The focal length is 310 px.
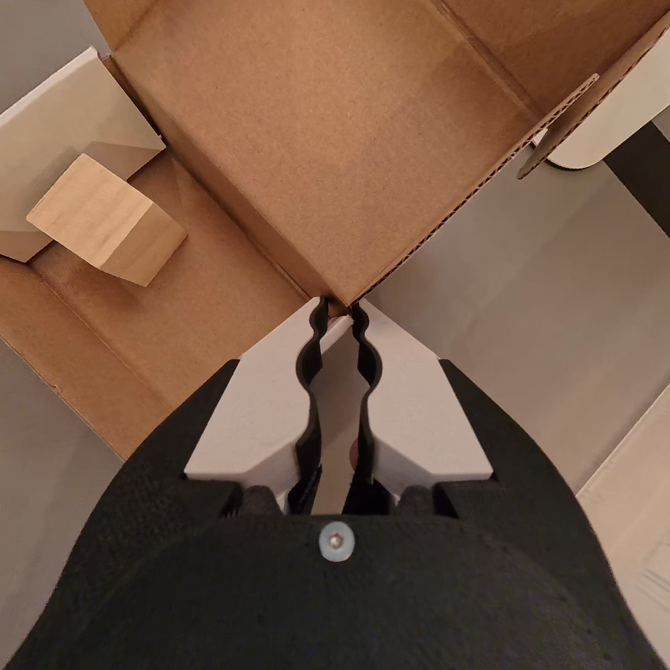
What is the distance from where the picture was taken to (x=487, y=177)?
0.098m

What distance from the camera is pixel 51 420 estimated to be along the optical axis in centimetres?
17.0

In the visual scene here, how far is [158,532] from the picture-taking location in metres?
0.055

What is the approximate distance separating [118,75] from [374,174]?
12.4 cm

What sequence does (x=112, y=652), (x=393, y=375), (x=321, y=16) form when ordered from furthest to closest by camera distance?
(x=321, y=16) > (x=393, y=375) > (x=112, y=652)

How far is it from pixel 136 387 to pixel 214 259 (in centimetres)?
8.0

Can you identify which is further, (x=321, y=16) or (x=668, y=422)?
(x=668, y=422)

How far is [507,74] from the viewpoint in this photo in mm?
111

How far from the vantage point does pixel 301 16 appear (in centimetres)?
11.8

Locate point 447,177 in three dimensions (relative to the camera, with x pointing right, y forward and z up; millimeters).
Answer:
(44, 119, 62)

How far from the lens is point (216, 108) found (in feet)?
0.408

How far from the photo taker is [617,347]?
7.63 inches

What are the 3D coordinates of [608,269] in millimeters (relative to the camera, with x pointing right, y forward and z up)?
(179, 196, 43)

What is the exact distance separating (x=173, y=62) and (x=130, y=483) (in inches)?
6.12

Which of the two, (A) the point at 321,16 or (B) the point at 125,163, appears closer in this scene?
(A) the point at 321,16

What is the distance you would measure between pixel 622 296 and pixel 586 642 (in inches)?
9.03

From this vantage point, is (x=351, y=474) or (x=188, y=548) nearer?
(x=188, y=548)

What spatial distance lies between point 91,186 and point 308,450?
15.2cm

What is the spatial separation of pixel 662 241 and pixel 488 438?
24.0 centimetres

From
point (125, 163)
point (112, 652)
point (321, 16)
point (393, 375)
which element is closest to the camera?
point (112, 652)

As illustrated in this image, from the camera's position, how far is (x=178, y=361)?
17.5 centimetres

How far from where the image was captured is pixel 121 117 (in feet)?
0.483

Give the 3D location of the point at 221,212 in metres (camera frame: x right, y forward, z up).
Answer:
(-0.065, 0.177, 0.071)
